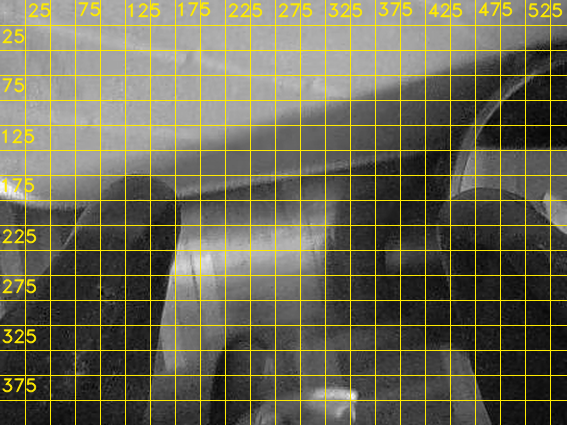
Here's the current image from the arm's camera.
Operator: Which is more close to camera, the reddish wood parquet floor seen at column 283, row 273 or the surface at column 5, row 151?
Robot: The surface at column 5, row 151 is closest.
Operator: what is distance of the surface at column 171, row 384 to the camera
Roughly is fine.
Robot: Around 0.60 meters.
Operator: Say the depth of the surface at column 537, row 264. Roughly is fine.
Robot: It's about 0.07 meters away.
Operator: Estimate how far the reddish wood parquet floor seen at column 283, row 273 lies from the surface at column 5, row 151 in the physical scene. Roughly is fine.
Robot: Looks like 0.36 meters.
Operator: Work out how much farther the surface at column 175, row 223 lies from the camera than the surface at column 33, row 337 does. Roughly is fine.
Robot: It's 0.04 meters farther away.
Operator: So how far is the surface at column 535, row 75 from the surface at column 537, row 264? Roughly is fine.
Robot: ~0.37 meters
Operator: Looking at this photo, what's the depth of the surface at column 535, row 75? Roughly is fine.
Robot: Depth: 0.39 meters.
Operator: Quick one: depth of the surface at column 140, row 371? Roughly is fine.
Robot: It's 0.08 meters away.
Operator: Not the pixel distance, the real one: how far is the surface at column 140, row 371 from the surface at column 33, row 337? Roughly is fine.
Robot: Around 0.02 meters, point to point.
